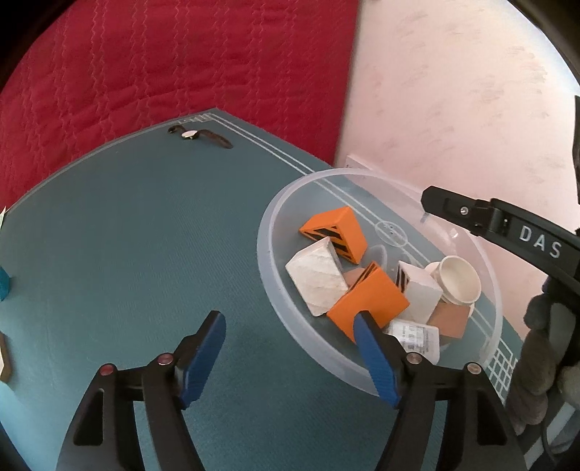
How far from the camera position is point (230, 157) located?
0.935 feet

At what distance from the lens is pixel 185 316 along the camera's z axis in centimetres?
13.8

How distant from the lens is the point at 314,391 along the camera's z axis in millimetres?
117

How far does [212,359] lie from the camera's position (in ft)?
0.289

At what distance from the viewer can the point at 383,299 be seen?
0.117 m

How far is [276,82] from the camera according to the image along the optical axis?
500mm

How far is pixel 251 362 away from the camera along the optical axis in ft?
0.411

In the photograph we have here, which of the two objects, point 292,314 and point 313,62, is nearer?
point 292,314

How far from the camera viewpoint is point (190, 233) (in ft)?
0.616

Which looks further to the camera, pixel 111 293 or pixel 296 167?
pixel 296 167

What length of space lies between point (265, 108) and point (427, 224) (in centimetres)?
55.7

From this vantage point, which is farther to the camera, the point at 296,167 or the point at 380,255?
the point at 296,167

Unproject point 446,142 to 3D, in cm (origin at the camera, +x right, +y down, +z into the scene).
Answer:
(46.4, -34.0, 49.2)

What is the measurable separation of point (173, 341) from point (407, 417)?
0.137 meters

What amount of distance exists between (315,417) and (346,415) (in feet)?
0.063

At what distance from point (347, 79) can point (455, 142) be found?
44.8 centimetres

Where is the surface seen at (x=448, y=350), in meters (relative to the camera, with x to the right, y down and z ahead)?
(0.126, 0.077, 0.136)
